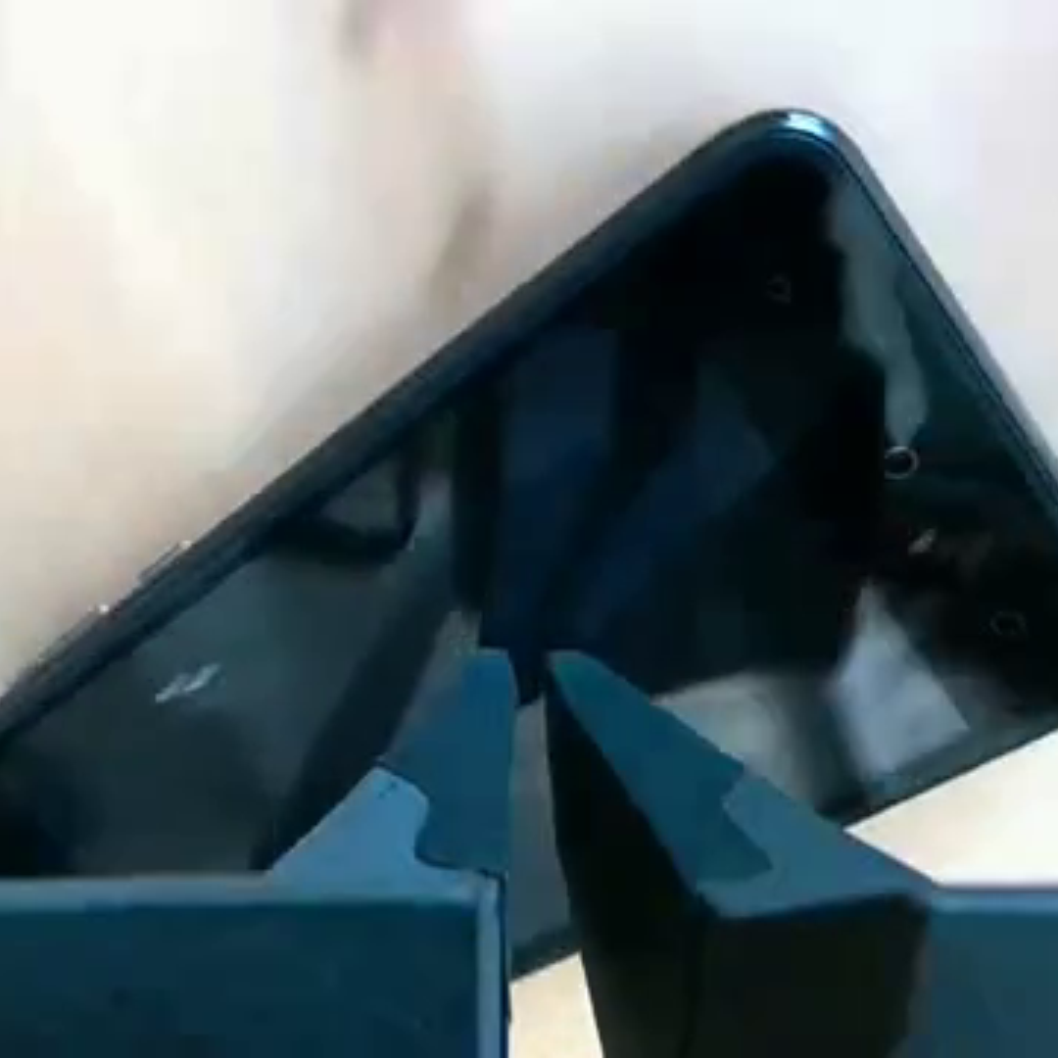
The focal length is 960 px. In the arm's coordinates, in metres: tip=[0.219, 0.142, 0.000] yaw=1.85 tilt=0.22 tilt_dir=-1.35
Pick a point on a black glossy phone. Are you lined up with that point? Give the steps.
Black glossy phone: pixel (548, 530)
Spot straight below the gripper: (574, 642)
Gap right in the picture ~ -0.002 m
Gap up in the picture ~ 0.019 m
Picture right, in the arm's axes = (cos(yaw), sin(yaw)) = (cos(1.85), sin(1.85)) = (-0.276, 0.961)
Picture up, in the arm's axes = (-sin(yaw), cos(yaw)) = (-0.961, -0.276)
Move = gap right * picture right + gap up * picture up = -0.002 * (-0.276, 0.961) + 0.019 * (-0.961, -0.276) = (-0.018, -0.007) m
Goal = tip + move = (0.219, 0.142) + (-0.018, -0.007) = (0.201, 0.135) m
Length of the move = sqrt((-0.018)**2 + (-0.007)**2) = 0.019 m
Lined up (within 0.02 m)? 0.019 < 0.02, so yes
